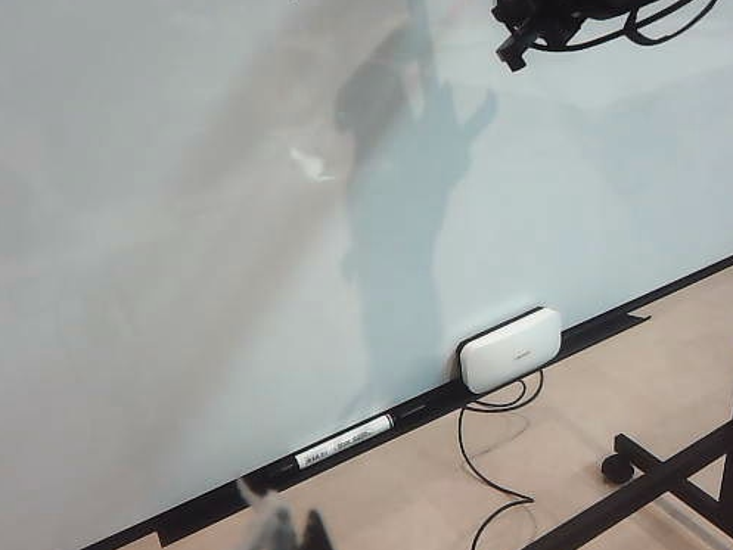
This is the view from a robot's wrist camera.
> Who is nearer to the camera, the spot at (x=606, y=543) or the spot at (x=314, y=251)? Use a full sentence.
Comparing the spot at (x=606, y=543) and the spot at (x=314, y=251), the smaller distance from the camera belongs to the spot at (x=314, y=251).
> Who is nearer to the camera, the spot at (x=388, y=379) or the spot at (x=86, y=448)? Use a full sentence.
Comparing the spot at (x=388, y=379) and the spot at (x=86, y=448), the smaller distance from the camera belongs to the spot at (x=86, y=448).
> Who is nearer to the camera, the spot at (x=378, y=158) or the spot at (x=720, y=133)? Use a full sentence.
Comparing the spot at (x=378, y=158) and the spot at (x=720, y=133), the smaller distance from the camera belongs to the spot at (x=378, y=158).
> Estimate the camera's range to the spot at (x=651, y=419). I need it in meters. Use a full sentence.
Looking through the camera, the spot at (x=651, y=419) is about 1.590 m away.
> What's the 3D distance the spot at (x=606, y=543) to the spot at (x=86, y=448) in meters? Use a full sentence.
A string stretched from the spot at (x=606, y=543) to the spot at (x=86, y=448) would measure 1.098 m.
